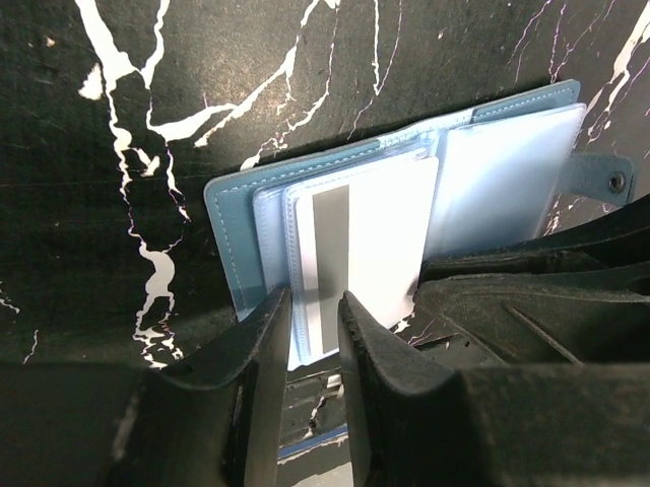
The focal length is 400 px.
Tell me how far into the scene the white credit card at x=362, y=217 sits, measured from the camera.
5.5in
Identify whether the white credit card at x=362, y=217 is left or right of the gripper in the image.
right
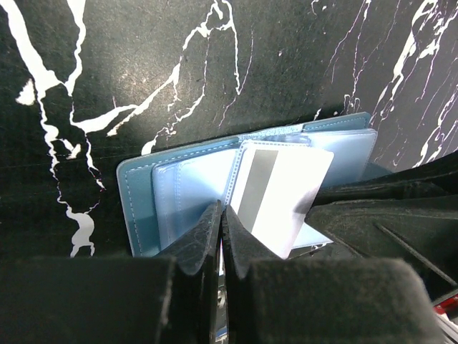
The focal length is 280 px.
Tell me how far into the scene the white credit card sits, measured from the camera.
5.8in
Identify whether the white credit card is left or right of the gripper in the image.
right
